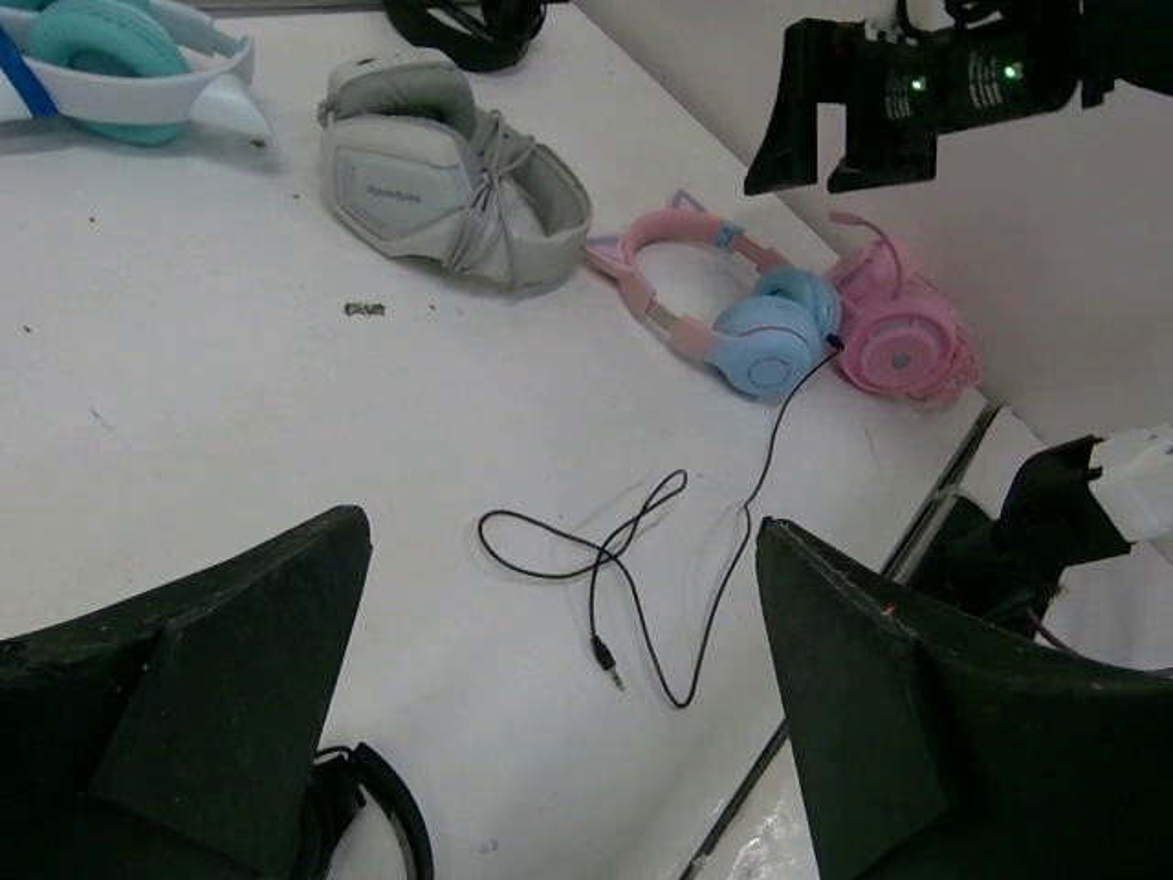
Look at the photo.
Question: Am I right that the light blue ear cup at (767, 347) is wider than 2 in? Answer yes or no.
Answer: Yes.

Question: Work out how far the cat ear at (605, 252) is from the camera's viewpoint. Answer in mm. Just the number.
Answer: 622

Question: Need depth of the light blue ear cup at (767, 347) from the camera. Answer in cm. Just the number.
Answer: 56.1

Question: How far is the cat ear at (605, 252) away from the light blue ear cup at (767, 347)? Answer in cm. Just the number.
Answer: 16.5

